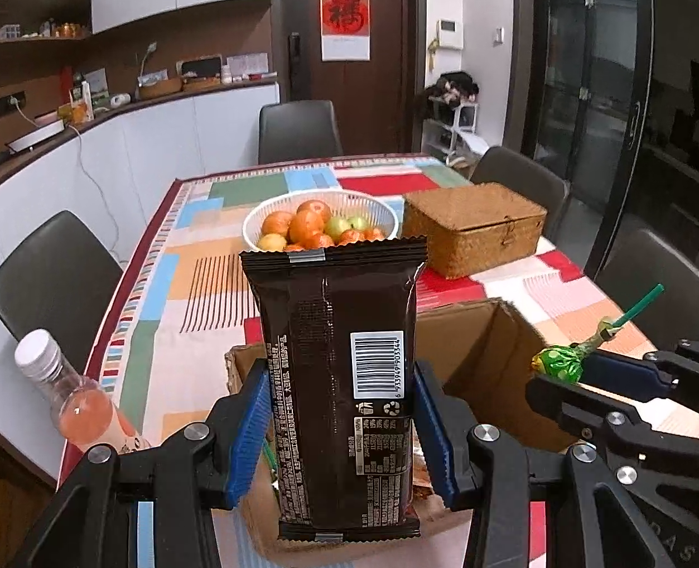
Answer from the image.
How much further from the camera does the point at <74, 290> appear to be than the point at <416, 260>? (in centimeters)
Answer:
About 49.5 cm.
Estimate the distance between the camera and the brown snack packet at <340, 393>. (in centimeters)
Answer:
Around 10.7 cm.
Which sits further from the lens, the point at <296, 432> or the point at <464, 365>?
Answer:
The more distant is the point at <464, 365>.
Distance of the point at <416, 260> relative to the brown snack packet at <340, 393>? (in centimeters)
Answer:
Best guess: 5.0 cm.
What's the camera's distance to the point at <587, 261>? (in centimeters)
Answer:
It's about 142.9 cm away.
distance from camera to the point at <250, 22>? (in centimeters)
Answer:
The point at <250, 22> sits about 152.7 cm away.
